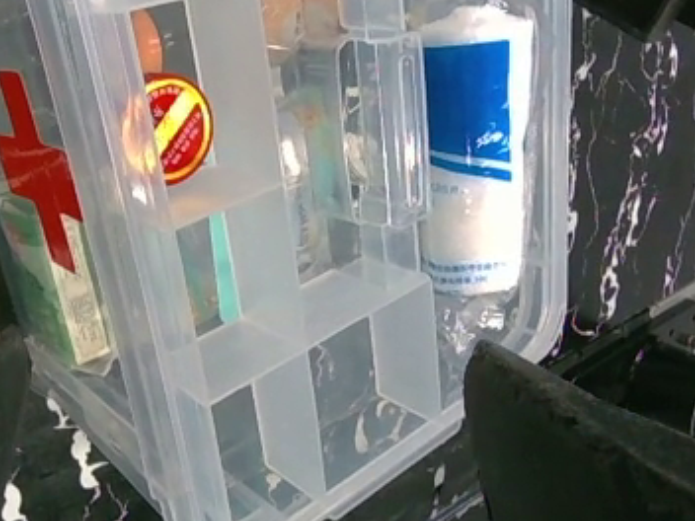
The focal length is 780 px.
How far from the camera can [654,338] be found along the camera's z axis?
0.647 meters

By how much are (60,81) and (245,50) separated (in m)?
0.041

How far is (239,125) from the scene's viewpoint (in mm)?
171

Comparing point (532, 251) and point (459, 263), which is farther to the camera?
point (532, 251)

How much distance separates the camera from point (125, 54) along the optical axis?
0.145 m

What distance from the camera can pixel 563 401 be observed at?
110 millimetres

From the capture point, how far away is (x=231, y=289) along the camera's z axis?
184 mm

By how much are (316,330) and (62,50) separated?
9.5 centimetres

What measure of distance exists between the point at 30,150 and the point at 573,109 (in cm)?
38.3

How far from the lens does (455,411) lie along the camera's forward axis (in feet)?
0.840

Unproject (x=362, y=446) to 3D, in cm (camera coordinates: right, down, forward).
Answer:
(0.4, 5.5, 23.3)

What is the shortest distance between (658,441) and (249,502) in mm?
131

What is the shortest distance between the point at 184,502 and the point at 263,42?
0.112m

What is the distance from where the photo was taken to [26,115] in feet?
0.629

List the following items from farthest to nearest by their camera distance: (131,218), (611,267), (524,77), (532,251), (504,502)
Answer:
(611,267) → (532,251) → (524,77) → (131,218) → (504,502)

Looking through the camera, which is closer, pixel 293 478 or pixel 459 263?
pixel 293 478

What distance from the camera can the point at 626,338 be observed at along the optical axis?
2.049ft

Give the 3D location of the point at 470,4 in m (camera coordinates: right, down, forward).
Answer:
(0.033, -0.070, 0.215)

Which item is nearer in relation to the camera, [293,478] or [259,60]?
[259,60]

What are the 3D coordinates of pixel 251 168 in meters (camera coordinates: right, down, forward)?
(-0.022, -0.021, 0.175)

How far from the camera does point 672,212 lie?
635mm

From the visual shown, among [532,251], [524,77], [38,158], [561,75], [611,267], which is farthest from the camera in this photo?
[611,267]
